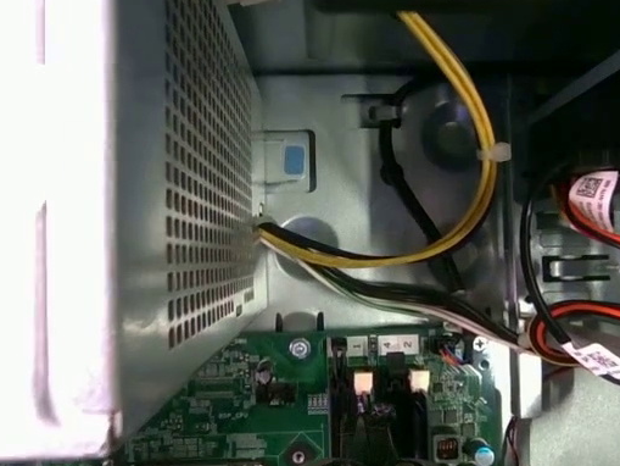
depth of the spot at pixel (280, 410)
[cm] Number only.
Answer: 19.1
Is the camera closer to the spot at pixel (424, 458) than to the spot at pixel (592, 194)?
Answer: No
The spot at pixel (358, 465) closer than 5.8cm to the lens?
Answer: No
